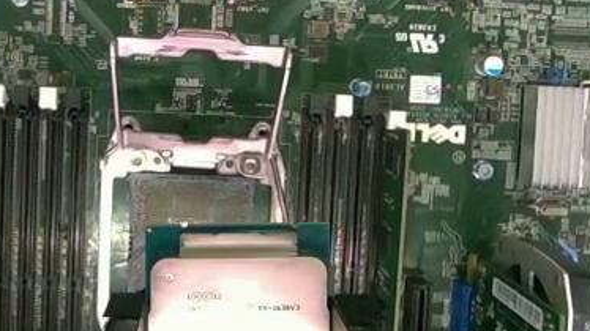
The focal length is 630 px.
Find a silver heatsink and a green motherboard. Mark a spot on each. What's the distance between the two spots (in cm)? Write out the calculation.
Silver heatsink: pixel (582, 133), depth ≈ 25.4 cm
Green motherboard: pixel (421, 32), depth ≈ 26.2 cm
Difference across the image ≈ 7.6 cm
Depth difference = 26.2 − 25.4 = 0.8 cm
Total distance = √(difference across the image² + depth difference²) = √(7.6² + 0.8²) = 7.6 cm
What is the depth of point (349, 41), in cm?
26.2
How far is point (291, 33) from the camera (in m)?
0.263
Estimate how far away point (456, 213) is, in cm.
26.5
